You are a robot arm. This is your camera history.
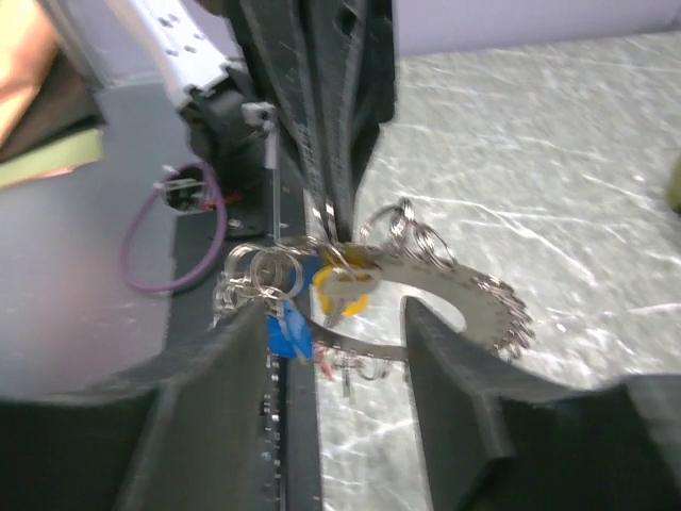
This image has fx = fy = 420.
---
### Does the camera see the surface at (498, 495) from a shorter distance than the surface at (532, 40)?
Yep

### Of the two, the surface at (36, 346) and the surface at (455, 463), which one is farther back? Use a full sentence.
Of the surface at (36, 346) and the surface at (455, 463), the more distant from the viewpoint is the surface at (36, 346).

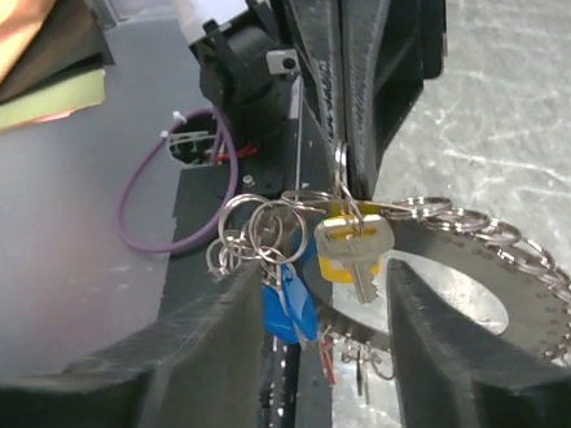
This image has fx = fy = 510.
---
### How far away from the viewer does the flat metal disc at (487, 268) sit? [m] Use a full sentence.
The depth of the flat metal disc at (487, 268) is 0.170 m.

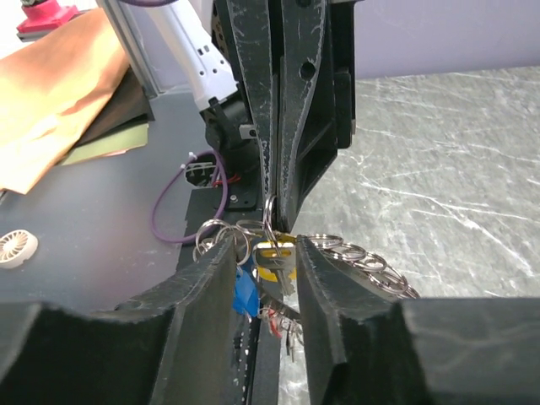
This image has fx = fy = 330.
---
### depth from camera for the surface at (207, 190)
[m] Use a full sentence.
The surface at (207, 190) is at a depth of 0.561 m.

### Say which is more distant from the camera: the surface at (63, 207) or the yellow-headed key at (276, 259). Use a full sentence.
Out of the surface at (63, 207) and the yellow-headed key at (276, 259), the one further from the camera is the surface at (63, 207).

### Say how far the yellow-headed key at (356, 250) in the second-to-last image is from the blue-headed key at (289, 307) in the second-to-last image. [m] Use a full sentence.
In the real scene, the yellow-headed key at (356, 250) in the second-to-last image and the blue-headed key at (289, 307) in the second-to-last image are separated by 0.039 m, point to point.

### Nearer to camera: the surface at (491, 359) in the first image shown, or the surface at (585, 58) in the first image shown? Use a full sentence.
Of the surface at (491, 359) in the first image shown and the surface at (585, 58) in the first image shown, the one in front from the camera's view is the surface at (491, 359) in the first image shown.

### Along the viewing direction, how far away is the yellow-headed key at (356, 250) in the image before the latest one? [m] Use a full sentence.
The camera is separated from the yellow-headed key at (356, 250) in the image before the latest one by 0.169 m.

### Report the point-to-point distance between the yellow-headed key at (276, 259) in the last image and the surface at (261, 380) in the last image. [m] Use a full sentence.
The 3D distance between the yellow-headed key at (276, 259) in the last image and the surface at (261, 380) in the last image comes to 0.270 m.

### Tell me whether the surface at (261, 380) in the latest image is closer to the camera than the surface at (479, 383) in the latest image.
Nope

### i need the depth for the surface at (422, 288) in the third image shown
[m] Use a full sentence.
The photo places the surface at (422, 288) in the third image shown at a depth of 0.416 m.

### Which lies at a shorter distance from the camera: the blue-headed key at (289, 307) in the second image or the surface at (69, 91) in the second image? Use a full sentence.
Of the blue-headed key at (289, 307) in the second image and the surface at (69, 91) in the second image, the shallower in depth is the blue-headed key at (289, 307) in the second image.

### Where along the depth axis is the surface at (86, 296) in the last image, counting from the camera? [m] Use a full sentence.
The surface at (86, 296) in the last image sits 0.465 m from the camera.

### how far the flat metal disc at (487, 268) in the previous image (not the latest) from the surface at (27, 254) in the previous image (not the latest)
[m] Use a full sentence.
The estimated distance from the surface at (27, 254) in the previous image (not the latest) to the flat metal disc at (487, 268) in the previous image (not the latest) is 0.495 m.

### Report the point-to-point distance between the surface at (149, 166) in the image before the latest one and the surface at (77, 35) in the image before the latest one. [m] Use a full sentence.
Measured in 3D, the distance from the surface at (149, 166) in the image before the latest one to the surface at (77, 35) in the image before the latest one is 0.293 m.

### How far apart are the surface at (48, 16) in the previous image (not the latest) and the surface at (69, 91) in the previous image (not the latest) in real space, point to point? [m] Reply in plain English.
Straight-line distance, the surface at (48, 16) in the previous image (not the latest) to the surface at (69, 91) in the previous image (not the latest): 0.190 m.

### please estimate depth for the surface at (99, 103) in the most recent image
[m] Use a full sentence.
The depth at the surface at (99, 103) in the most recent image is 0.751 m.

